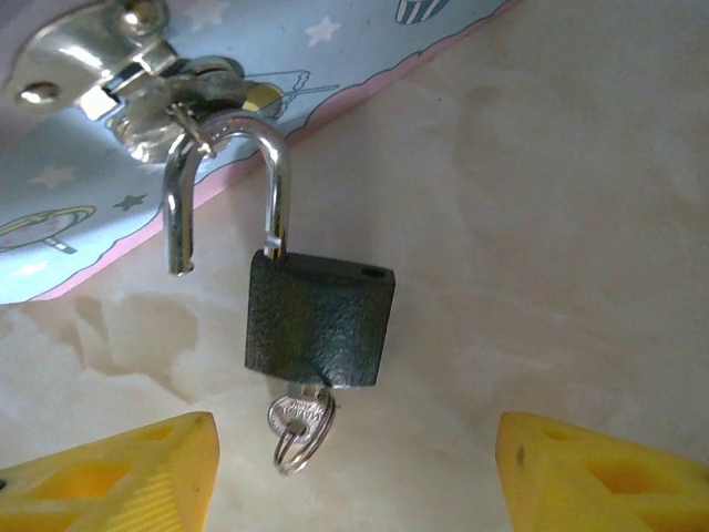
> Knock the padlock into the shiny hasp: which way does the shiny hasp go on camera, left or right?
Left
> When the wrist drifts left in the image from above the shiny hasp, is it going away from or toward the padlock?
Away from
> Would cropping away the left half of this picture keep the part of the pale blue tin located at (67,211) in view?
No
> If the silvery shackle gets picked up only if it is not closer to the camera than the shiny hasp, does the silvery shackle get picked up?
Yes
> Would the camera flash's light be stronger by the time it reached the shiny hasp than at the silvery shackle?
Yes
